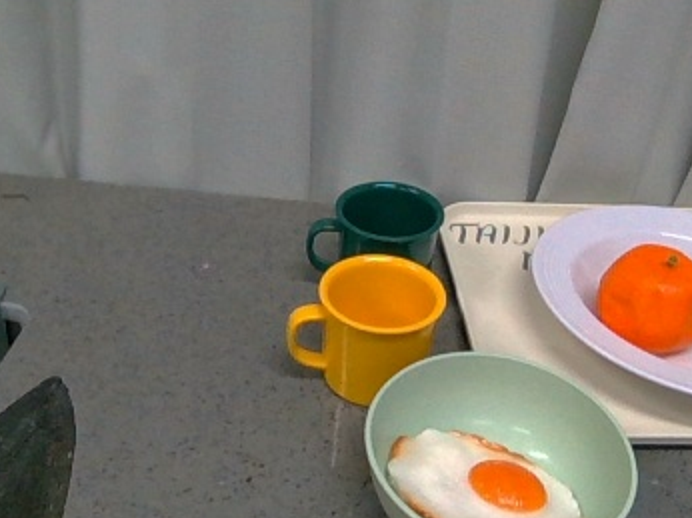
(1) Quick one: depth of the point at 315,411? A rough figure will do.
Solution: roughly 0.49 m
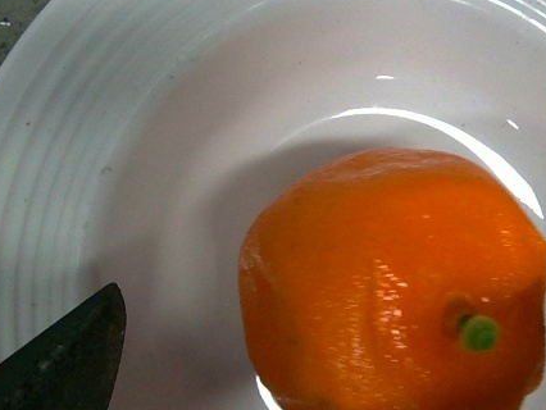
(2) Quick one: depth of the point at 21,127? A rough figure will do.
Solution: roughly 0.12 m
